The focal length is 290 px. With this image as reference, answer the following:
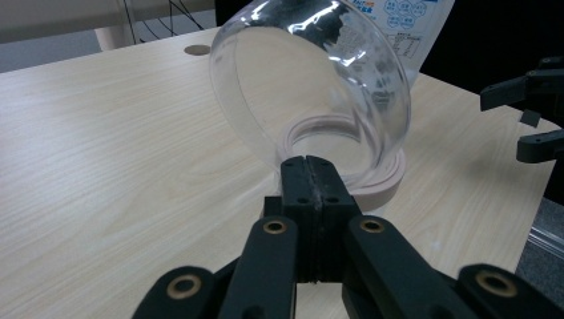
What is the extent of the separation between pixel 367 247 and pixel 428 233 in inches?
8.51

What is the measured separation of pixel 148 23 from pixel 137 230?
5.545ft

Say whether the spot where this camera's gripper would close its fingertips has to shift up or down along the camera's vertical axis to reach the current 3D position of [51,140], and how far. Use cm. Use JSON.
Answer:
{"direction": "up", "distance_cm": 2.8}

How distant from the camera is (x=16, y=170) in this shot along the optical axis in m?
0.264

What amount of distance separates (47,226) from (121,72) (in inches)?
10.55

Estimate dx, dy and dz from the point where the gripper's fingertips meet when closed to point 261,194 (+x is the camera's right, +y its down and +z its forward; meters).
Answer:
(-0.029, 0.025, 0.152)

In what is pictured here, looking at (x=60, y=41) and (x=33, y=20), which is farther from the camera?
(x=60, y=41)

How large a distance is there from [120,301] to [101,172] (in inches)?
5.22

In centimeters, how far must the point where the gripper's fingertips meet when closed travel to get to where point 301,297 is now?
12.3

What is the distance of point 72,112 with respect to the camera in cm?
33.8

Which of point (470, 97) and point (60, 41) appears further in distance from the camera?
point (60, 41)

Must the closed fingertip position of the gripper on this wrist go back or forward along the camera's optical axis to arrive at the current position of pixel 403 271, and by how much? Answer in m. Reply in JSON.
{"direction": "back", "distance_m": 0.057}

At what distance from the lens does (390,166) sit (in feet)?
0.541

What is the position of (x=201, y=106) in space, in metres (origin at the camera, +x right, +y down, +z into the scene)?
(-0.103, -0.067, 0.367)

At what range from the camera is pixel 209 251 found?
220 mm

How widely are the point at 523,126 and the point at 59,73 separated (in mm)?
640

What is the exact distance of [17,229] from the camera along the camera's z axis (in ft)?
0.725

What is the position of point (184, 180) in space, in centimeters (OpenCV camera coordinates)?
(-9.2, 1.9, 27.2)

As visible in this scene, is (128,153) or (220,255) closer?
(220,255)

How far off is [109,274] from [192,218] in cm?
6.8

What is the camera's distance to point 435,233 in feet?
0.812

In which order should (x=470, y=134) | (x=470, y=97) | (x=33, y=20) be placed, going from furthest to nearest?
(x=33, y=20)
(x=470, y=97)
(x=470, y=134)

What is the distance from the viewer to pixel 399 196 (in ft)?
0.908

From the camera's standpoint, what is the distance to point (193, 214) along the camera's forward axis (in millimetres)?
244

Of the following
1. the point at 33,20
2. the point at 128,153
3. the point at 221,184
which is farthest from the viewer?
the point at 33,20

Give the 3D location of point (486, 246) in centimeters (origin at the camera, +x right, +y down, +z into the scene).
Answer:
(17.2, 7.3, 24.1)

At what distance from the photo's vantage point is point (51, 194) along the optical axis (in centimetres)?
24.8
